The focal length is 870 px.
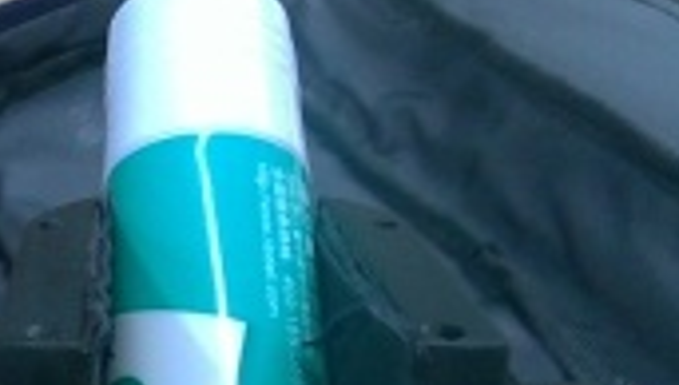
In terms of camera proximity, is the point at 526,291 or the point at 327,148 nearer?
the point at 526,291

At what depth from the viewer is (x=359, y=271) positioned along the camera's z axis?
0.088m

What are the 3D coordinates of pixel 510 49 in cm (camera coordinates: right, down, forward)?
(3.8, -3.3, 21.6)

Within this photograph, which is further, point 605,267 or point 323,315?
point 605,267

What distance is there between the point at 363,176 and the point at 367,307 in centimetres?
15.3

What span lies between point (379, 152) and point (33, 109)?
0.096 m

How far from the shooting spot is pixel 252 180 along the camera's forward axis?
0.094 metres

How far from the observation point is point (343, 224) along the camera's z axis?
95mm

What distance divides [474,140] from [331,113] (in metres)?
0.040

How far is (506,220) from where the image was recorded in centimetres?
22.0

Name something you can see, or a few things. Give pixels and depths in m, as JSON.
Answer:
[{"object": "open grey zip-up fabric pouch", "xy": [573, 164], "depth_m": 0.211}, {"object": "green-and-white plastic glue stick", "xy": [204, 323], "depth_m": 0.083}]

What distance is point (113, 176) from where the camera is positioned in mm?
98

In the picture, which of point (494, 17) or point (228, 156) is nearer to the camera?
point (228, 156)

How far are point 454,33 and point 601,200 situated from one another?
0.054 m

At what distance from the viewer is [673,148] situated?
0.642ft

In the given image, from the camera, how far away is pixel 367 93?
24.3 centimetres

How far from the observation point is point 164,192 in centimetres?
9.2

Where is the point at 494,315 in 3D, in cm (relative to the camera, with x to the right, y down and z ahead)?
(3.4, 2.9, 21.1)
